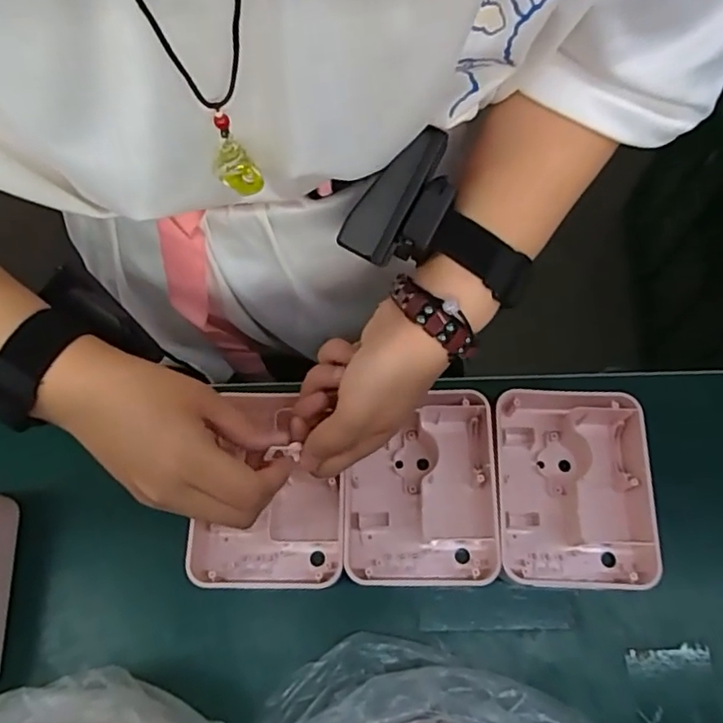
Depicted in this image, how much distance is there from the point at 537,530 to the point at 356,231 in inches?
9.42

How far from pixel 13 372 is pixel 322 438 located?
0.150 meters

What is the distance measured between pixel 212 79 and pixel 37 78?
54mm

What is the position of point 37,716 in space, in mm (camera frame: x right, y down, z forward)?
(-178, 196, 325)

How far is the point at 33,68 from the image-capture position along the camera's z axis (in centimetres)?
18.6

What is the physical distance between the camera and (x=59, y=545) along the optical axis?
1.443ft

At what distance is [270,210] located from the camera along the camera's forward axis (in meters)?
0.328

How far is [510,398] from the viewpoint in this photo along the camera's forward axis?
1.338 feet

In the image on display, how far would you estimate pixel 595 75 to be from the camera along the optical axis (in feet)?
0.852

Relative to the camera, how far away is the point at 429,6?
0.613ft

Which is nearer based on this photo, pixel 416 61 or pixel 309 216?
pixel 416 61

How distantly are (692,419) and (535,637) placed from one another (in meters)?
0.308

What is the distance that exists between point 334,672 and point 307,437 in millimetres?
166

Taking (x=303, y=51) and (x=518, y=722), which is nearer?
(x=303, y=51)

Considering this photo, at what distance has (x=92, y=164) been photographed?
0.726 ft

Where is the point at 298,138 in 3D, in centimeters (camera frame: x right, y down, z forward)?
(-2.5, -8.8, 23.8)

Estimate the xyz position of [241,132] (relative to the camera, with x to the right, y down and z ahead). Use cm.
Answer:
(-4.6, -8.8, 23.2)

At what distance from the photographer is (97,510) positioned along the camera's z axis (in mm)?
465

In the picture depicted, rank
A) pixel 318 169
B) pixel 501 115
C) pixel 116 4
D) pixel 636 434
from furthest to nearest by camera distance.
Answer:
pixel 636 434, pixel 501 115, pixel 318 169, pixel 116 4

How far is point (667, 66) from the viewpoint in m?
0.253

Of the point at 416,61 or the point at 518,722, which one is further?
the point at 518,722

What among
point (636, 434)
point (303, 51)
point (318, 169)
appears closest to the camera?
point (303, 51)

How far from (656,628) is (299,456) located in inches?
10.67
